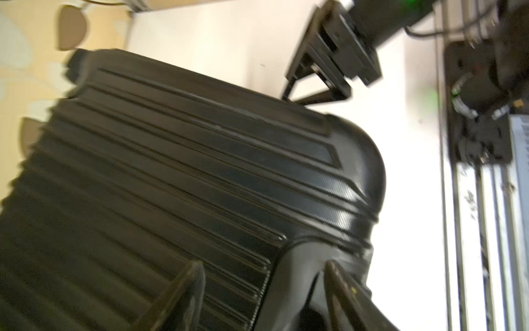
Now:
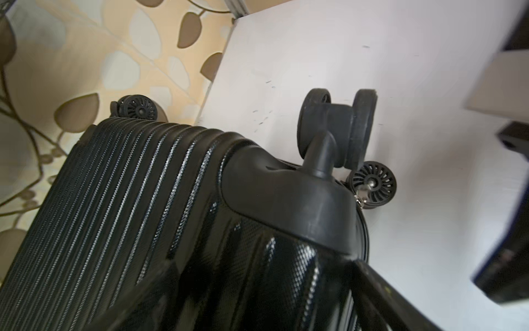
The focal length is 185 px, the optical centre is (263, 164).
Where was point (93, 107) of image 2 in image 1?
out of view
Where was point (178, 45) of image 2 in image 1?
[60, 47]
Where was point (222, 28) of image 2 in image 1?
[117, 22]
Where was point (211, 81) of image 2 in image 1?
hidden
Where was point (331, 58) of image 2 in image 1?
[237, 71]
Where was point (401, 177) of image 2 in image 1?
hidden
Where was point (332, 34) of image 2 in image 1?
[236, 48]
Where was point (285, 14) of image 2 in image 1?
[189, 19]
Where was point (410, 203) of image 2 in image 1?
hidden
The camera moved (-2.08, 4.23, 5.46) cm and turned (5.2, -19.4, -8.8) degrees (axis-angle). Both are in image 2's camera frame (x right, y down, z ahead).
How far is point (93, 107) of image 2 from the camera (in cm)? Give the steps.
Same point in image 1: out of view, so can't triangulate
Depth ≈ 36.2 cm
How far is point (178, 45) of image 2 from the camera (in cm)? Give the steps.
Same point in image 1: (60, 47)
Lens distortion: small, but non-square pixels can throw off triangulation
Depth ≈ 46.3 cm
